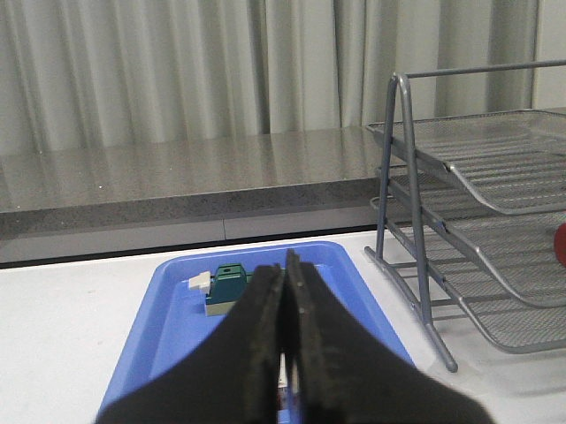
Q1. Check whether the distance from the camera to the blue tray located at (x=176, y=308) is below 1000 mm. True or false?
A1. true

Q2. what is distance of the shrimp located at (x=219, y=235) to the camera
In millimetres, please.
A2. The camera can't see the shrimp from here.

